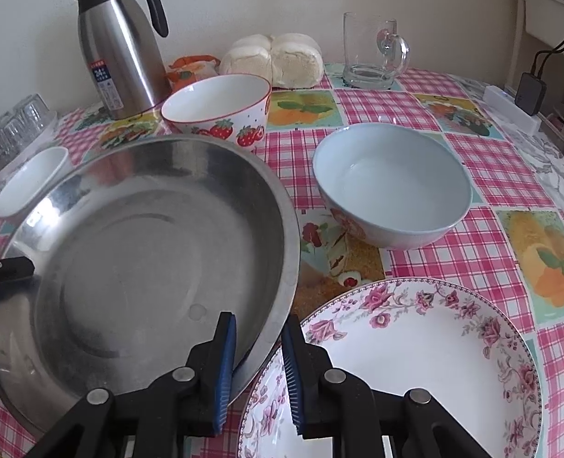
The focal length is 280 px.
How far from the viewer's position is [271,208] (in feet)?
0.528

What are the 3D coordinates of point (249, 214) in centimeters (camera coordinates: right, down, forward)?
(-2.1, -0.9, 18.1)

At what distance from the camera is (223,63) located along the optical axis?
0.346 meters

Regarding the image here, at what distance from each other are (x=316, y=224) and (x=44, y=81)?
2.455 ft

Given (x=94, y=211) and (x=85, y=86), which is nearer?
(x=94, y=211)

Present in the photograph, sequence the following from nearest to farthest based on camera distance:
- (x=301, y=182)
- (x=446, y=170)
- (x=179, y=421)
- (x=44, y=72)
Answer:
(x=179, y=421)
(x=446, y=170)
(x=301, y=182)
(x=44, y=72)

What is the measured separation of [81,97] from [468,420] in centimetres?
82.9

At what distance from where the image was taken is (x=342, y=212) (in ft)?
0.521

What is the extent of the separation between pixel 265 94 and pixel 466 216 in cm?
22.2

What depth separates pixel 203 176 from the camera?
0.673 feet

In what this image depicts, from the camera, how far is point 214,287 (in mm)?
160

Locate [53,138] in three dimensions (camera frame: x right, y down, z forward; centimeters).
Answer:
(-46.0, -19.8, 41.9)

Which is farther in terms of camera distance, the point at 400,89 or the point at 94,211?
the point at 400,89

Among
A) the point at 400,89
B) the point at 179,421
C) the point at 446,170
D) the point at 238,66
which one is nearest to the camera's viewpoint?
the point at 179,421

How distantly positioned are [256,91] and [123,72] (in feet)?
0.809

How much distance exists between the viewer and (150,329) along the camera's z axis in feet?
0.471

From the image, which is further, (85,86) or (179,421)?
(85,86)

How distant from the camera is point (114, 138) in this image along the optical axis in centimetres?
35.1

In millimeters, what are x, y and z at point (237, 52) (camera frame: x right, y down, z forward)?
(-55, -246, 336)

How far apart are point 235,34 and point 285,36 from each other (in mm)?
150

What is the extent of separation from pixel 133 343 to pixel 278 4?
560mm

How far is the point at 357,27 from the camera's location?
317 millimetres

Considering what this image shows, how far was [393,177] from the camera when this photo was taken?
21.1 centimetres
